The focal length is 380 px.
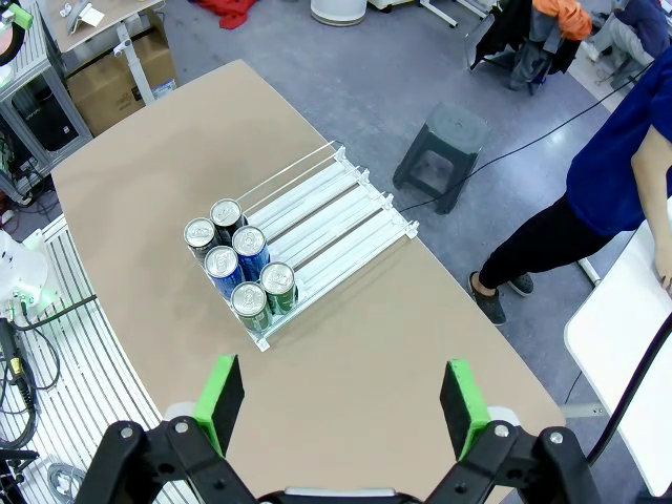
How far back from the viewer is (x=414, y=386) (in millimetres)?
637

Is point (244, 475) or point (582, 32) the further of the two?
point (582, 32)

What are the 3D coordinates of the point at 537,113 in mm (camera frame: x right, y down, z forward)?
(1368, -998, 2174)

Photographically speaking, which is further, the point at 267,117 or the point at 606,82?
the point at 606,82

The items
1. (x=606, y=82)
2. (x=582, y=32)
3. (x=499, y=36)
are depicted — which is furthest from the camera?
(x=606, y=82)

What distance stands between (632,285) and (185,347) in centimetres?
105.3

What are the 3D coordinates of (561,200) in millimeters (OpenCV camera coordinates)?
(670, -181, 973)

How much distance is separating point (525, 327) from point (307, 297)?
141.4 cm

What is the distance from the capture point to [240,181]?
0.767 m

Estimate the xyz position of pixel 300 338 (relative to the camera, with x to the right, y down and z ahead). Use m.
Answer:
(-0.061, 0.137, 0.656)

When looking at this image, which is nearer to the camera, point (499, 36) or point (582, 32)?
point (582, 32)

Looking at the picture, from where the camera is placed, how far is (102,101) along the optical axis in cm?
160.9

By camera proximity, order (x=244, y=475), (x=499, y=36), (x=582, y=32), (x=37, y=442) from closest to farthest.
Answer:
(x=244, y=475) < (x=37, y=442) < (x=582, y=32) < (x=499, y=36)

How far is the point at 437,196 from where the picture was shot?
1757 millimetres

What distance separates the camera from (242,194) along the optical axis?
0.755 m

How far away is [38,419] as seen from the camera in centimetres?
64.6

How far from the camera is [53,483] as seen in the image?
0.576m

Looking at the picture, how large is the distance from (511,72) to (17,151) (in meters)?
3.215

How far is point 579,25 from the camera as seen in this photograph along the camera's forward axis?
4.798 feet

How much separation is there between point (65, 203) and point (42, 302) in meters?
0.268

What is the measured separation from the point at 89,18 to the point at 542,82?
2.715 metres

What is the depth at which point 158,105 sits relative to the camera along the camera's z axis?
83.5 centimetres

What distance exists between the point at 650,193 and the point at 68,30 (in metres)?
2.115
